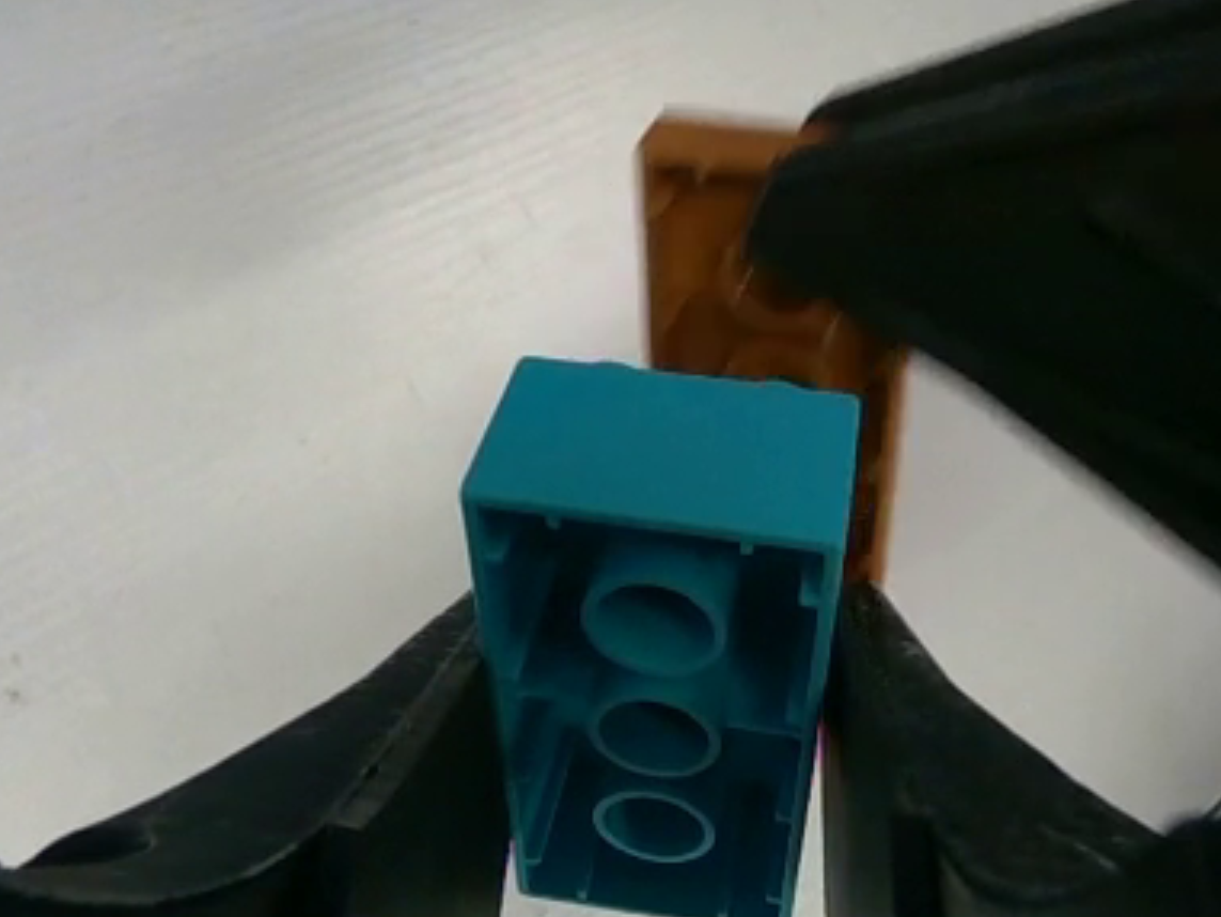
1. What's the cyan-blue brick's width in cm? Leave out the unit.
3.1
